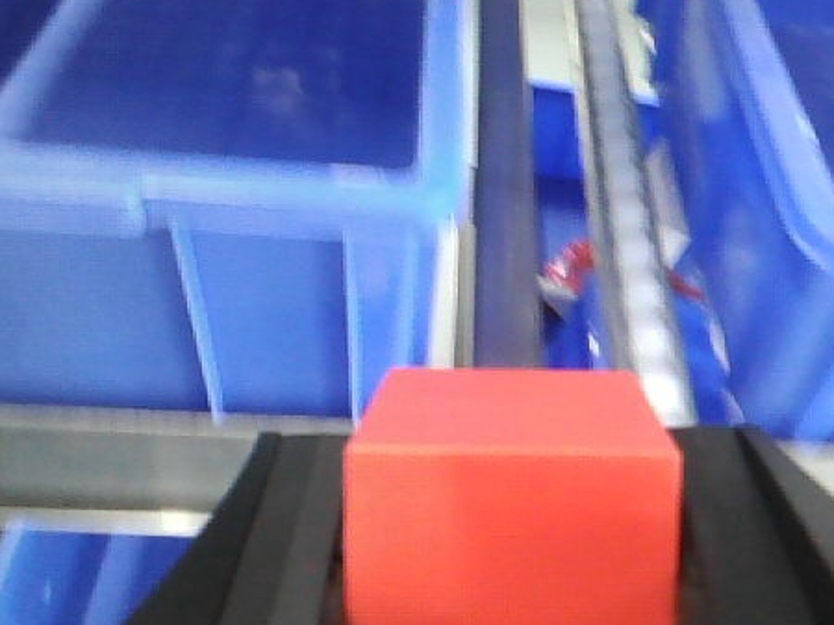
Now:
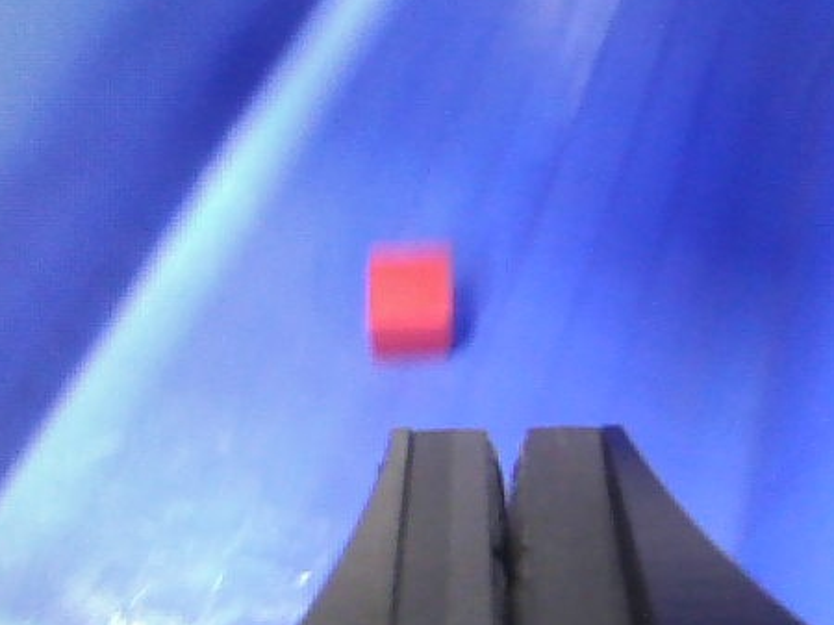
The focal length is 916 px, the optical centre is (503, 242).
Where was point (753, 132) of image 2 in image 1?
[394, 41]
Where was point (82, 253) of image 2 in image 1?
out of view
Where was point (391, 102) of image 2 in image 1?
[122, 61]
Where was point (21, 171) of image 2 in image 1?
out of view
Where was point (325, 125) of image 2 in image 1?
[71, 80]
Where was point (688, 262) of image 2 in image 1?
[362, 115]
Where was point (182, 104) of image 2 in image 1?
out of view
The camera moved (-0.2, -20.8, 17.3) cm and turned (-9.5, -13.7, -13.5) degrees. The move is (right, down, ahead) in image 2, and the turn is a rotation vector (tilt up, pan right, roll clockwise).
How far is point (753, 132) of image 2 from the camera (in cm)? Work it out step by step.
Match in image 1: (394, 41)
Lens distortion: small
Corrected for the turn = (394, 41) rotated by (9.5, 13.7, 13.5) degrees = (685, -122)
Parallax in y = -122 - 132 = -254 px
Pixels from centre = -122 - 242 = -364 px
Depth = (focal length · move down - pixels from centre · move ahead) / parallax = (916 · (-20.8) - (-364) · 17.3) / (-254) = (-19052.8 - (-6297.2)) / (-254) = -12755.6 / (-254) = 50.2 cm
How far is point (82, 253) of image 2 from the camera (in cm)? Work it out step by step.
Match in image 1: out of view, so can't triangulate
Depth by eye ≈ 40.4 cm
